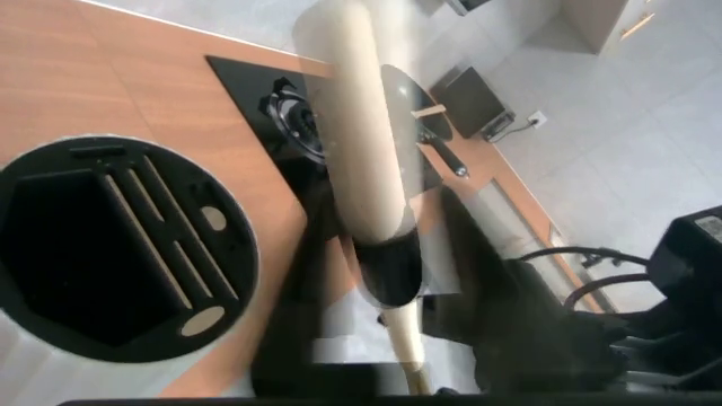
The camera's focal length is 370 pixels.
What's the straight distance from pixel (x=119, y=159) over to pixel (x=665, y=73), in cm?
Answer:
About 178.4 cm.
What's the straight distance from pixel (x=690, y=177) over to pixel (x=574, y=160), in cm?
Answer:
About 39.2 cm.
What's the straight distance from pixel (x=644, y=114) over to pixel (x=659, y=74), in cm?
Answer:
About 14.8 cm.
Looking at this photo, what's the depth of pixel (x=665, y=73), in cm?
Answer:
About 134.6 cm.
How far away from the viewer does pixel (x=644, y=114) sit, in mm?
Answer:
About 1414 mm.
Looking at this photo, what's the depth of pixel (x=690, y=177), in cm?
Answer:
About 134.0 cm.
